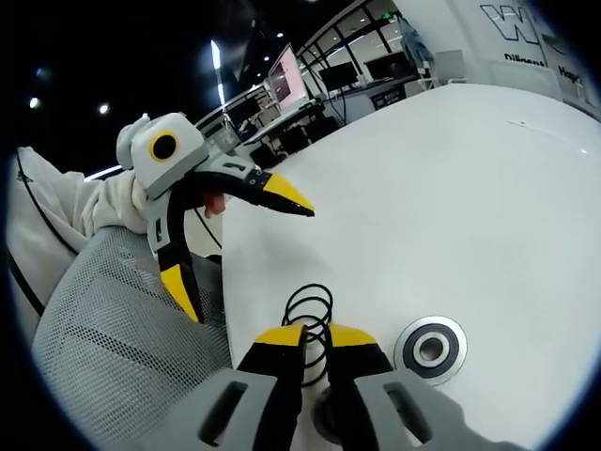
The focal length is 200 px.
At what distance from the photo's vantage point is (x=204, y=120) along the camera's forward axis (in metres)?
4.002

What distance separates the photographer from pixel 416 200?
0.188m

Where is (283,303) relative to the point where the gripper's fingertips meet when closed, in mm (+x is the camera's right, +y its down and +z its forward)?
(-28, 5, 48)

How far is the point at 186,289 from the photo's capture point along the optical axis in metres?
0.129

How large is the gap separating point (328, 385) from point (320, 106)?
0.792 meters

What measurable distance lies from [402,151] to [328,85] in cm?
237.3

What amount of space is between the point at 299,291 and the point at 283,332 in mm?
82

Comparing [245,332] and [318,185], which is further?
[318,185]

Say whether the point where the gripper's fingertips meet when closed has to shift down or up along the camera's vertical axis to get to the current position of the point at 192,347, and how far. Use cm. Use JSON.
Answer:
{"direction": "down", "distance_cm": 6.8}

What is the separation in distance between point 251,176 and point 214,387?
164mm

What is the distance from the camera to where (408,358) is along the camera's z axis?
79 mm

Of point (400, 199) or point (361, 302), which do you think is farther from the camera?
point (400, 199)

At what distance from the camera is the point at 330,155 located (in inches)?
16.22

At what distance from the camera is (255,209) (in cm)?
37.5

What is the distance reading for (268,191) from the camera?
0.164m

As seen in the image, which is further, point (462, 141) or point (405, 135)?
point (405, 135)

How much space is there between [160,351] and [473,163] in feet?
1.355

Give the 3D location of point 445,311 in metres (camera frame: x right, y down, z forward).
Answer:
(0.089, 0.052, 0.100)

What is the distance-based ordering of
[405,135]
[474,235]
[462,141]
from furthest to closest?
[405,135], [462,141], [474,235]

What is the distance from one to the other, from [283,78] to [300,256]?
757 mm

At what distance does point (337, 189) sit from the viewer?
283 mm

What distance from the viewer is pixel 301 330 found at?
99 millimetres

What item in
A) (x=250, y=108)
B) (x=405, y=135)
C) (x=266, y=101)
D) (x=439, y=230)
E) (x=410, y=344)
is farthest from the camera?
(x=266, y=101)

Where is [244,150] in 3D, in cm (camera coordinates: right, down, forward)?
(-124.5, -154.7, 348.3)

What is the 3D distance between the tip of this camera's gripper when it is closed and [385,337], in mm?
49

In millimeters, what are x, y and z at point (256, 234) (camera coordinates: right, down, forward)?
(-80, 5, 298)

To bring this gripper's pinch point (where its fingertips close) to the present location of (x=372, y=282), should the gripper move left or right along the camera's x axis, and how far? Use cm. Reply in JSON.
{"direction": "right", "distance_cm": 4.6}
